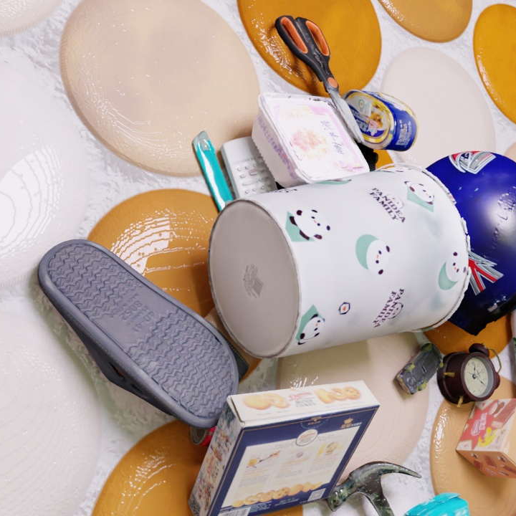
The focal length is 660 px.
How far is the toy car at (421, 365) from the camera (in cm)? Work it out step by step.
Endpoints: (438, 349), (403, 390)
Physical size ≈ 8.1 cm
Size in the image = √((438 - 403)² + (390 - 349)²) = 54 px
Distance = focal length × physical size / size in the image = 660 × 8.1 / 54 = 99.0 cm
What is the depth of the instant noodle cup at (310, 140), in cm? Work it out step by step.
Endpoints: (254, 143), (357, 143)
Physical size ≈ 14.2 cm
Size in the image = 357 - 254 = 103 px
Distance = focal length × physical size / size in the image = 660 × 14.2 / 103 = 91.0 cm
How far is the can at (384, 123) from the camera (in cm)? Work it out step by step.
Endpoints: (345, 93), (413, 144)
Physical size ≈ 12.6 cm
Size in the image = √((413 - 345)² + (144 - 93)²) = 85 px
Distance = focal length × physical size / size in the image = 660 × 12.6 / 85 = 97.8 cm
